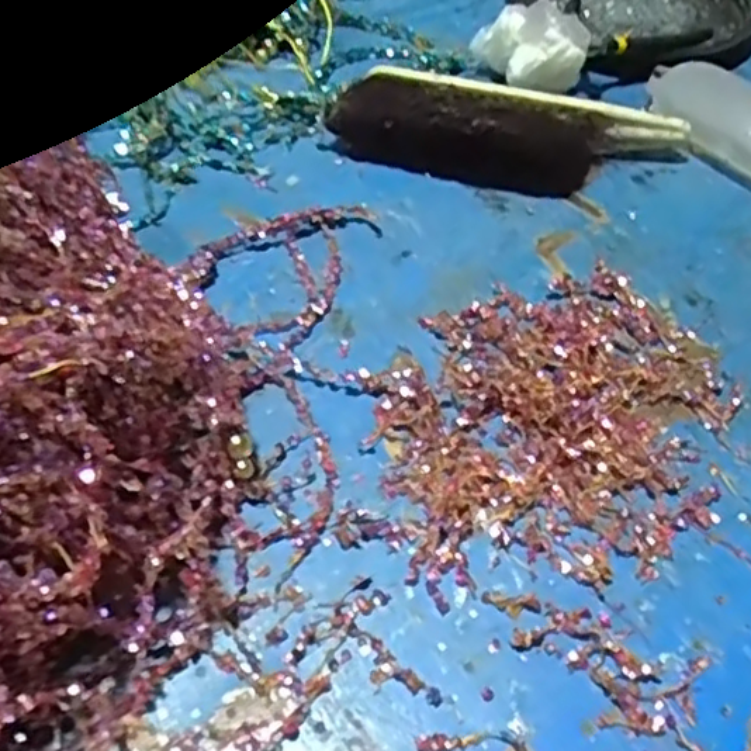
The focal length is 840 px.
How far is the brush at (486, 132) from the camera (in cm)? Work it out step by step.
Edge pixels: (334, 98), (678, 158)
Real size parallel to the image plane ~ 24.1 cm
Size in the image = sqrt((678 - 334)**2 + (158 - 98)**2) = 349 px
Distance from the camera = focal length * real size / size in the image = 840 * 24.1 / 349 = 58.0 cm
